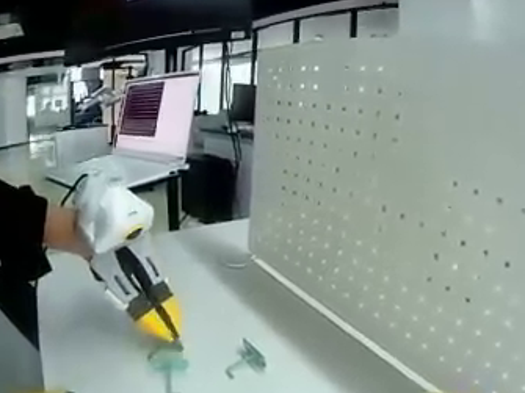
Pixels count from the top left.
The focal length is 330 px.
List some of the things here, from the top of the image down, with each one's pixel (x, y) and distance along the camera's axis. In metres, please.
black computer monitor: [243, 96], 2.644 m
laptop: [151, 144], 0.849 m
green plastic hook: [249, 356], 0.373 m

